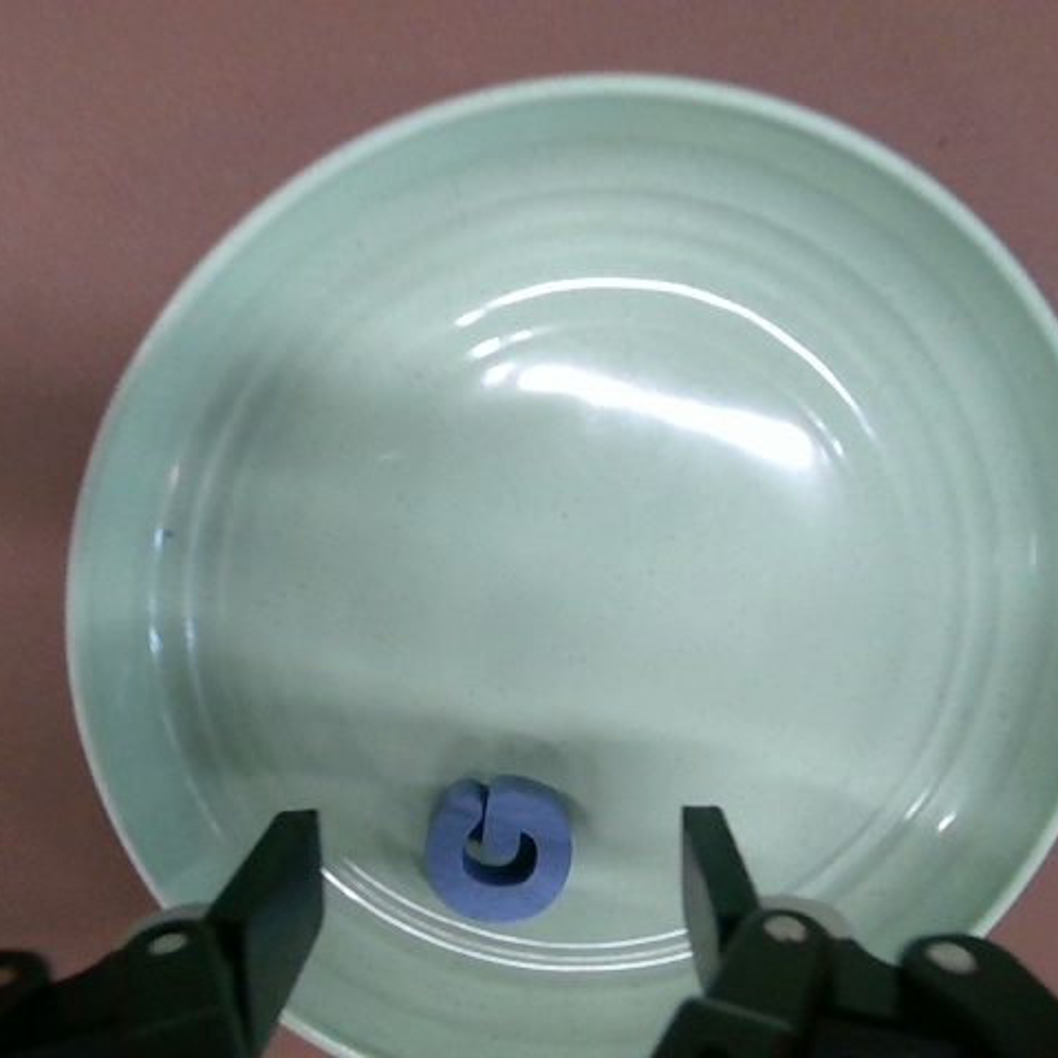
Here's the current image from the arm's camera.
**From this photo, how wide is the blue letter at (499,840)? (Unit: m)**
0.030 metres

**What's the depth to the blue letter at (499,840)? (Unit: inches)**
7.0 inches

